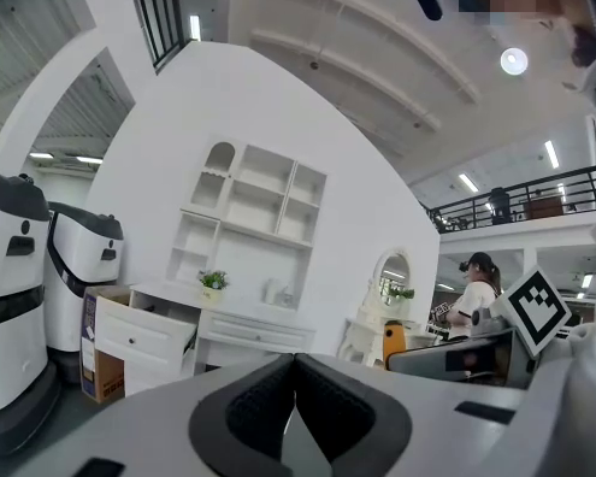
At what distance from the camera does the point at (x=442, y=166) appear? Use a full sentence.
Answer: The distance from the camera to the point at (x=442, y=166) is 438 centimeters.
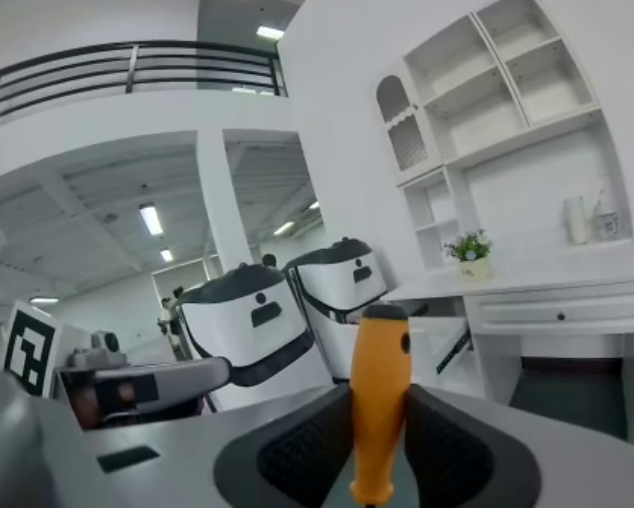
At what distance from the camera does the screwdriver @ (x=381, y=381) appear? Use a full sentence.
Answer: The distance from the camera to the screwdriver @ (x=381, y=381) is 8 centimeters.
